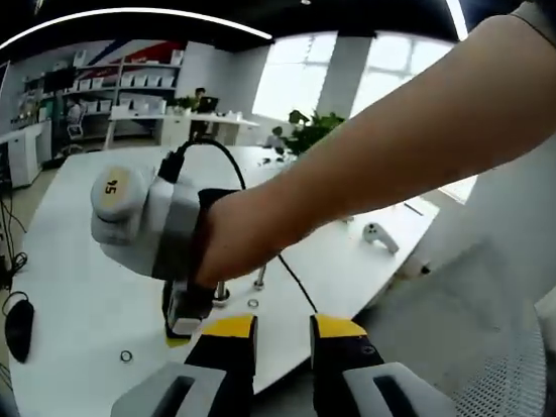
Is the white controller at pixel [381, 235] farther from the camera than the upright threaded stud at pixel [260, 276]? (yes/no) Yes
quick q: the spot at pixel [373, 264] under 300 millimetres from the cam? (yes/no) No
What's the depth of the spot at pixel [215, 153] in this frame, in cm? Approximately 109.3 centimetres.
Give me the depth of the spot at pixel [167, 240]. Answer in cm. Depth: 11.8 centimetres.
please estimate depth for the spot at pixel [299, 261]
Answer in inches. Roughly 18.2 inches.
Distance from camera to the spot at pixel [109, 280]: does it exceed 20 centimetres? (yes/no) Yes
